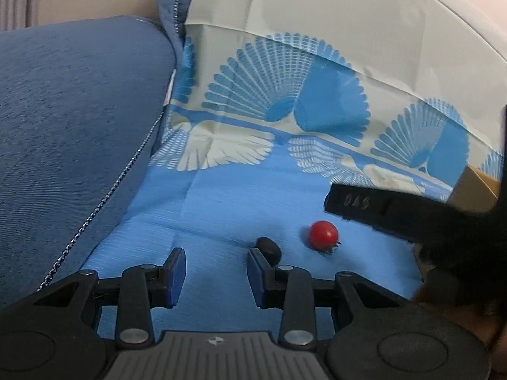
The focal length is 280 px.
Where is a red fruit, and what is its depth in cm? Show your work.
Pixel: (323, 238)
Edges: (323, 220), (323, 251)
Apparent size = 251 - 220 = 31 px
Actual size ≈ 3.1 cm
Distance = focal length * actual size / apparent size = 280 * 3.1 / 31 = 28.0 cm
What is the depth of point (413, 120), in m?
0.41
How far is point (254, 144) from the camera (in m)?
0.43
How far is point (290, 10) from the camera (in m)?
0.36
